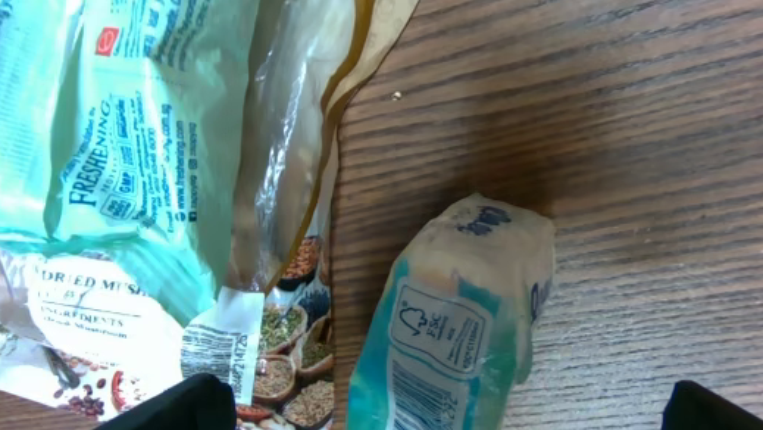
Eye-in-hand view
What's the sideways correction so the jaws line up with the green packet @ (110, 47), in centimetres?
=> Left: 5 cm
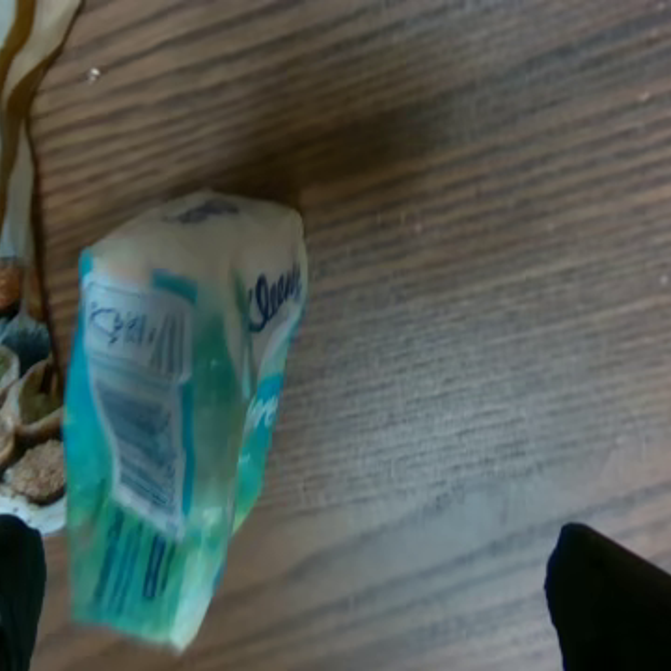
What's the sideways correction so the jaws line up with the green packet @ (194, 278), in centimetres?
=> Left: 1 cm
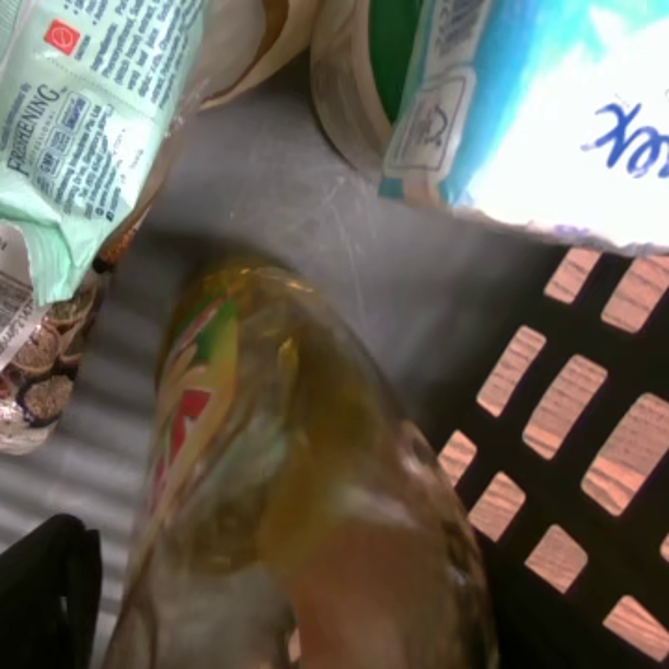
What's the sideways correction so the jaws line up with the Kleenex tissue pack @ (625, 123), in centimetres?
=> Right: 4 cm
